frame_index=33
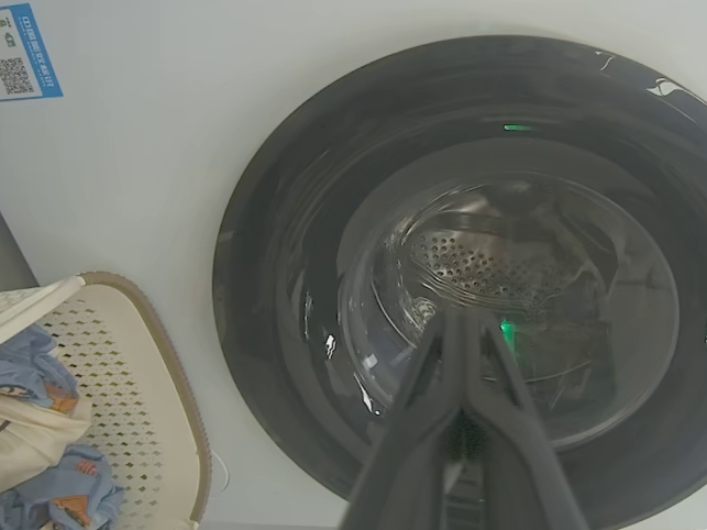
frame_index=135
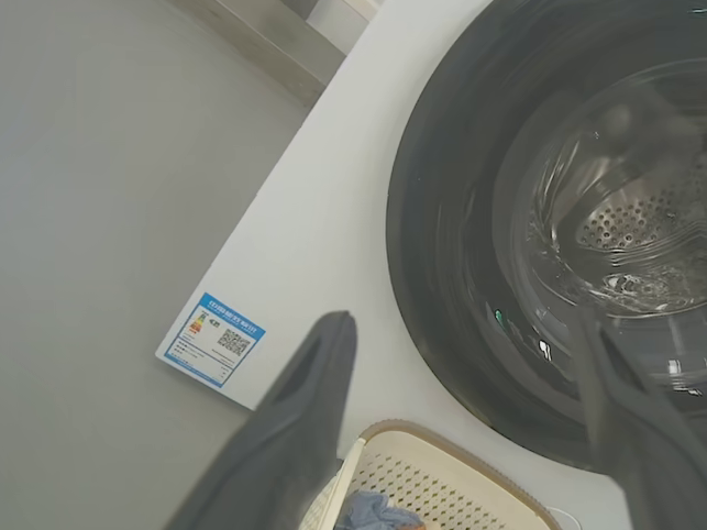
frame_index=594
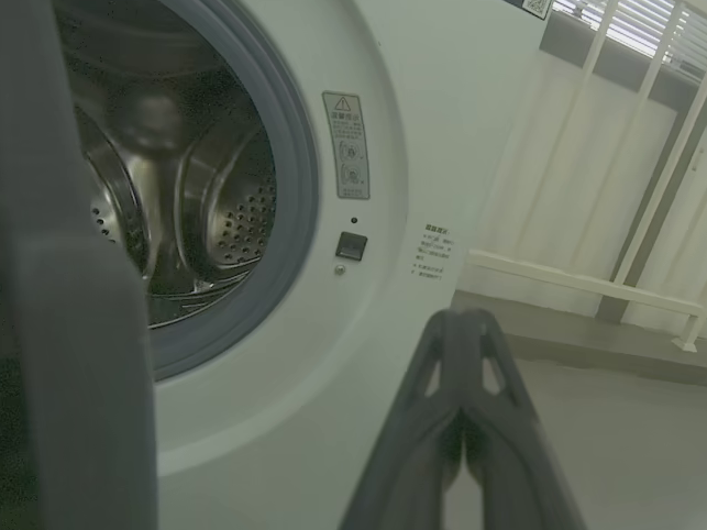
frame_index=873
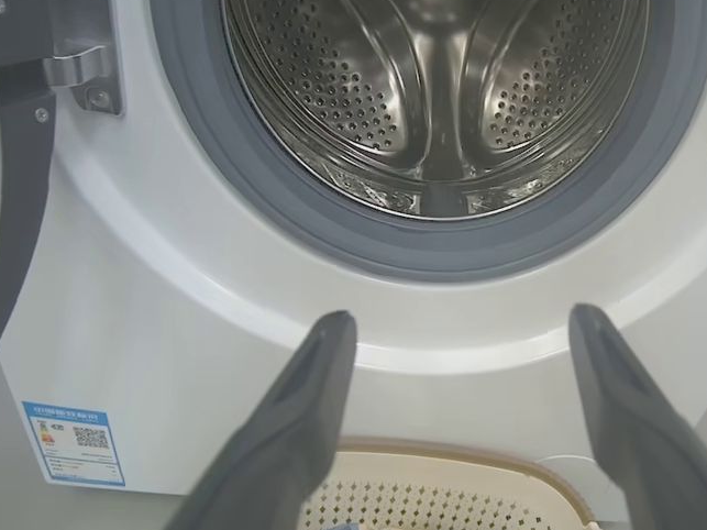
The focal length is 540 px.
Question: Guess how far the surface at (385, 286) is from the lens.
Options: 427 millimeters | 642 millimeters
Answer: 427 millimeters

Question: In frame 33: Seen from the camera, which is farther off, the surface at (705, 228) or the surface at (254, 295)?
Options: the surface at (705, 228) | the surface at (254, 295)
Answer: the surface at (254, 295)

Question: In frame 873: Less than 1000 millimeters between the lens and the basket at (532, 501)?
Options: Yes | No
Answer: Yes

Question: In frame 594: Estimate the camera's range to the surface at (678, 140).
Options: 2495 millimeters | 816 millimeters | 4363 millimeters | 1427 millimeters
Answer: 1427 millimeters

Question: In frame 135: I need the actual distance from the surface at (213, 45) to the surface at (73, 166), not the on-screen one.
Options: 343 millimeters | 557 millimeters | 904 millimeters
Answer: 557 millimeters

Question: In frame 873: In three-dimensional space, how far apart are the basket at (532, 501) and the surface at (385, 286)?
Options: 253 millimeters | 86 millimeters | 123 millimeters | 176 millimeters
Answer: 253 millimeters

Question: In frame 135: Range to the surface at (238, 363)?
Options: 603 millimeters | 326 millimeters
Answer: 603 millimeters

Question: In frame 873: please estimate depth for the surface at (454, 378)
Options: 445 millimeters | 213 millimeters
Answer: 445 millimeters

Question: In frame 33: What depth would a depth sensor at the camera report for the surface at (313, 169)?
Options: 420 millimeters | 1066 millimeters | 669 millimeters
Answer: 420 millimeters

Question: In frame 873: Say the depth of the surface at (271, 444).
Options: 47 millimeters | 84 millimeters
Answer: 84 millimeters

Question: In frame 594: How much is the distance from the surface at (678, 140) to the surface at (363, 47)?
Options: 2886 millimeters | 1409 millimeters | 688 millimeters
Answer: 1409 millimeters

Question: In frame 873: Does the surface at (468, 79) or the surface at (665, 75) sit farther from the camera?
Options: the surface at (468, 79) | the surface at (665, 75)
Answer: the surface at (468, 79)

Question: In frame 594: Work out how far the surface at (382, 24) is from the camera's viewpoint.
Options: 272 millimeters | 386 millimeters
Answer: 386 millimeters

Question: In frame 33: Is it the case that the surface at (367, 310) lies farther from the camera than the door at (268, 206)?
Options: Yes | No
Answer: Yes

